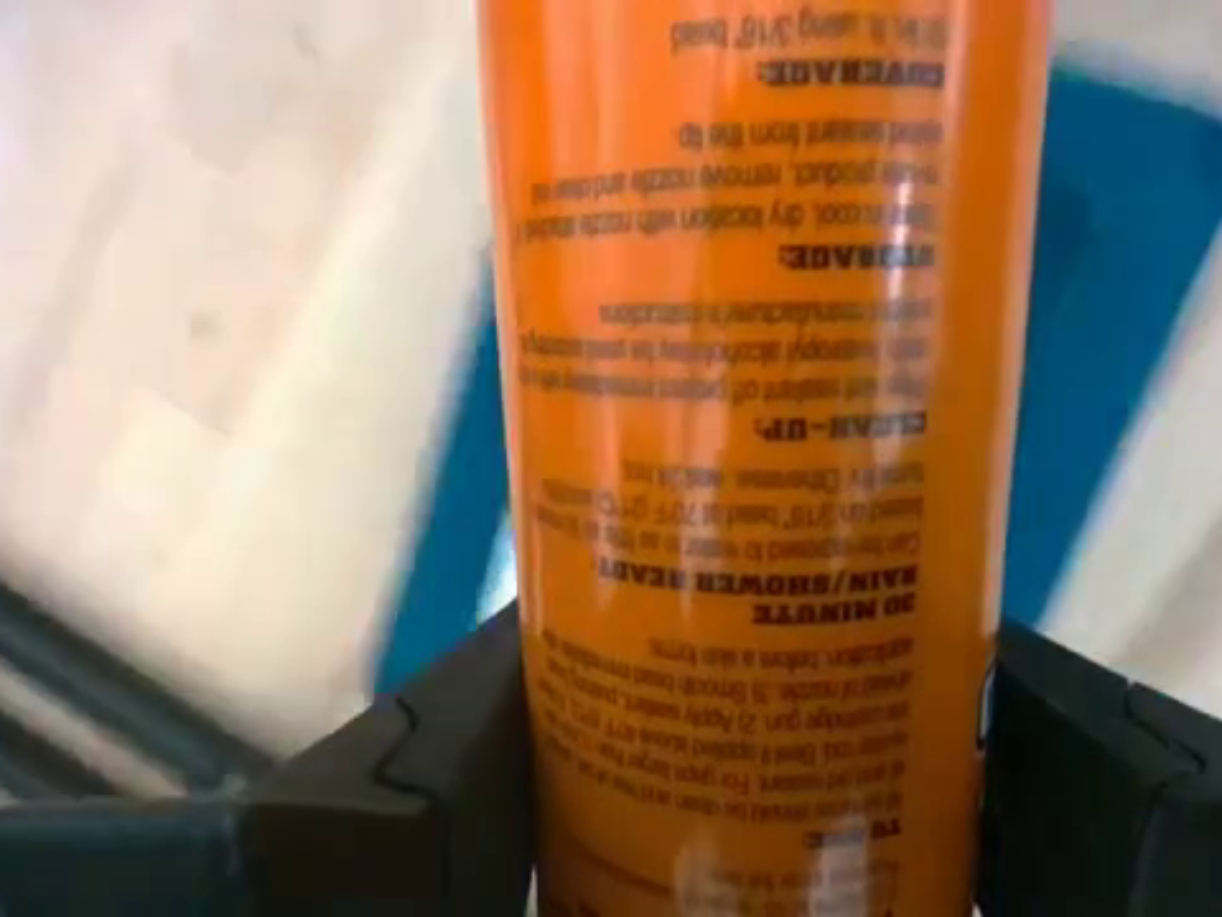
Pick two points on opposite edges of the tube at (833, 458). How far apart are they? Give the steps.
Physical size ≈ 4.3 cm
Edge pixels: (510, 458), (1009, 458)
Size in pixels = 1009 - 510 = 499 px
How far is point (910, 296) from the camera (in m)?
0.061
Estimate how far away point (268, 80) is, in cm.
30.4
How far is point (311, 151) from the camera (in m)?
0.307
